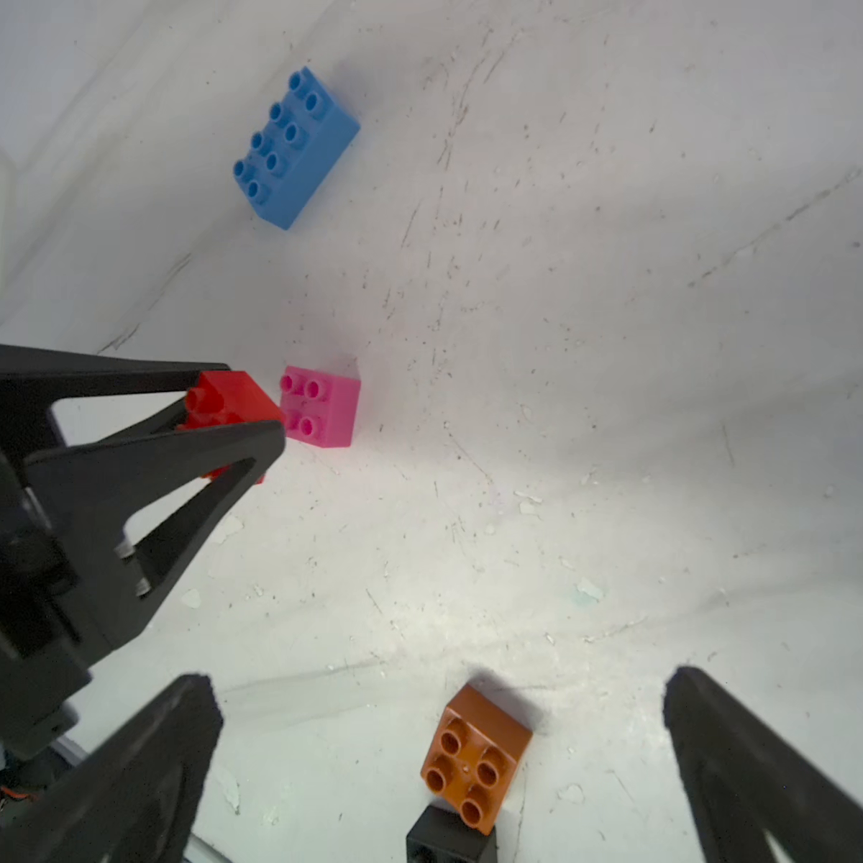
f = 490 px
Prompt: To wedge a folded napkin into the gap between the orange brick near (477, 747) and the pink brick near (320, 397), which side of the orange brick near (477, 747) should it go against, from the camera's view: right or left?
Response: Left.

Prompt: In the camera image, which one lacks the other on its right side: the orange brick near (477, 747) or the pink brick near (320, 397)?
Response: The orange brick.

